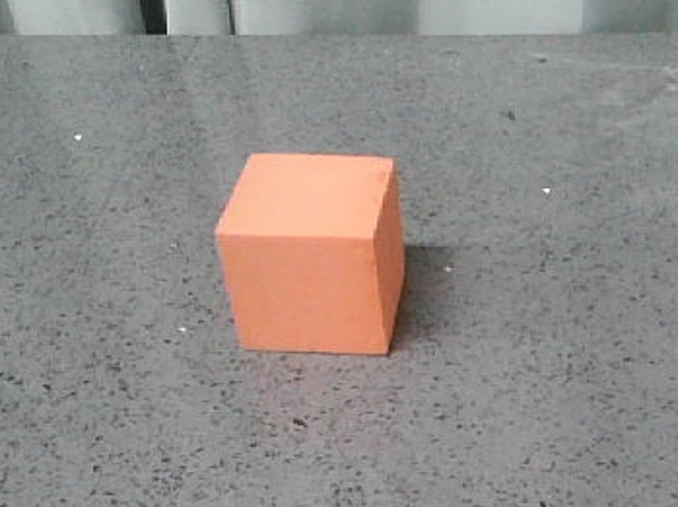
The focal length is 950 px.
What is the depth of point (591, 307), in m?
0.415
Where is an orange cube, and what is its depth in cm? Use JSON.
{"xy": [309, 232], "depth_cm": 35.8}
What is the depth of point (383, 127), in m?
0.538
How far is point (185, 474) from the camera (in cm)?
34.8
